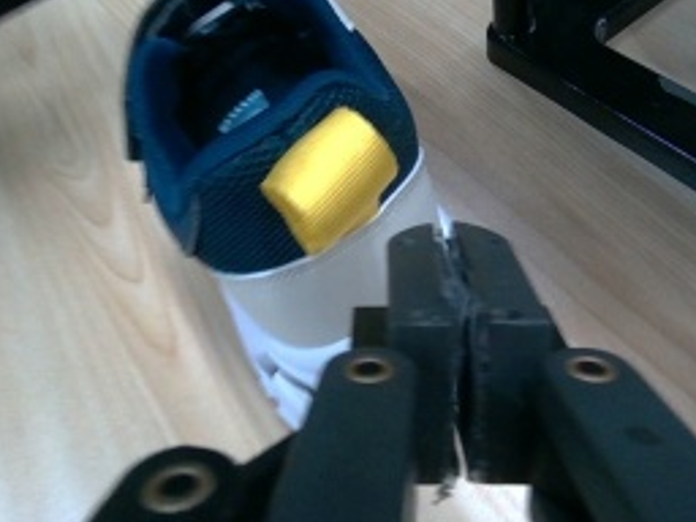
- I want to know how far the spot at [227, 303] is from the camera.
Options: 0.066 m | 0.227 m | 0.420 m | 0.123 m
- 0.227 m
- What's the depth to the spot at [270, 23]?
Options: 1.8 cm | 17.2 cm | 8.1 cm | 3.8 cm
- 17.2 cm
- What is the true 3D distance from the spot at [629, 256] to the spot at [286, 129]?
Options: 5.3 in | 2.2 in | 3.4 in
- 5.3 in
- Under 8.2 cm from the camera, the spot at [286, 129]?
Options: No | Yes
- No
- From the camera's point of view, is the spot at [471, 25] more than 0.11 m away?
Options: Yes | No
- Yes
